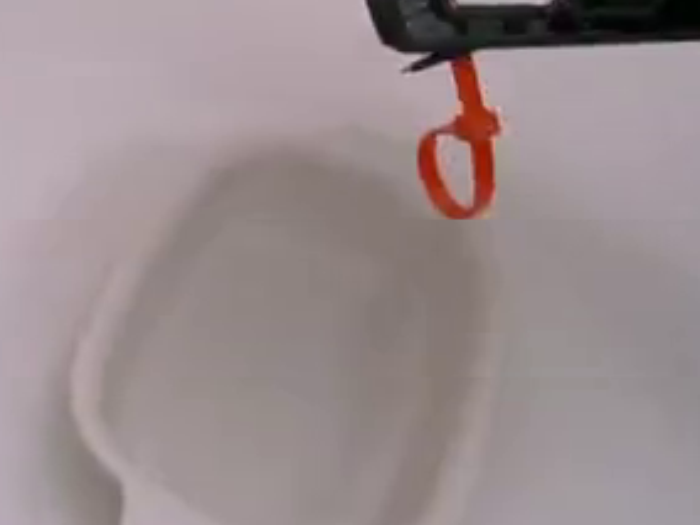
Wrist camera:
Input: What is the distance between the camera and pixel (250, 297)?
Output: Roughly 0.421 m from the viewpoint.
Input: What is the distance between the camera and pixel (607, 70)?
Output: Roughly 0.644 m from the viewpoint.
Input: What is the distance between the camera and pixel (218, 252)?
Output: Roughly 0.428 m from the viewpoint.
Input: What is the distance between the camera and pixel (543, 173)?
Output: Roughly 0.547 m from the viewpoint.
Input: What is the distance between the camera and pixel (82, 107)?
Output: Roughly 0.468 m from the viewpoint.
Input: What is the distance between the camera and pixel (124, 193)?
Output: Roughly 0.441 m from the viewpoint.
